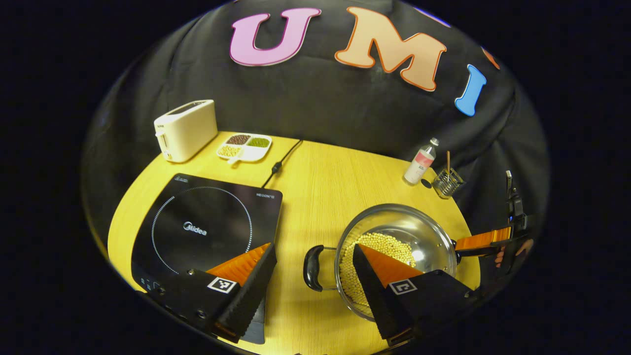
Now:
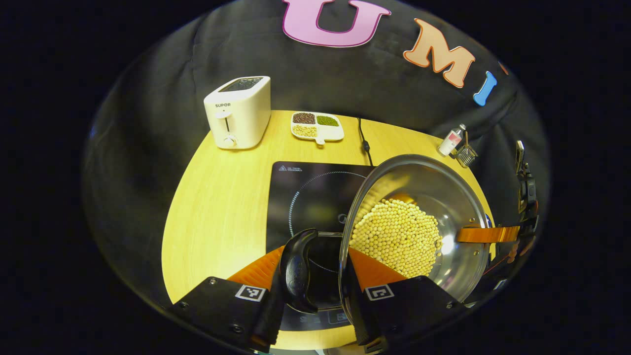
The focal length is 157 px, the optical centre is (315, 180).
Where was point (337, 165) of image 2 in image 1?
[214, 182]
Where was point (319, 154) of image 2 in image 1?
[229, 172]
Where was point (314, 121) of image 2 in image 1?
[245, 142]
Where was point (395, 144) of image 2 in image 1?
[333, 168]
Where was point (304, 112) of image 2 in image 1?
[245, 133]
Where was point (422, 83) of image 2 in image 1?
[374, 90]
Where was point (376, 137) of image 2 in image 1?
[309, 160]
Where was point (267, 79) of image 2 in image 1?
[208, 102]
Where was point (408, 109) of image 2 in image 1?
[363, 127]
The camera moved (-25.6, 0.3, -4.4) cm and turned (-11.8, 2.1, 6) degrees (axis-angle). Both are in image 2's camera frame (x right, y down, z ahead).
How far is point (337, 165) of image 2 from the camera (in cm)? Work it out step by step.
In image 1: (214, 182)
Lens distortion: too large to triangulate
Estimated depth ~ 30.2 cm
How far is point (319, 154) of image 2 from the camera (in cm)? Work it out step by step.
In image 1: (229, 172)
Lens distortion: too large to triangulate
Estimated depth ~ 38.8 cm
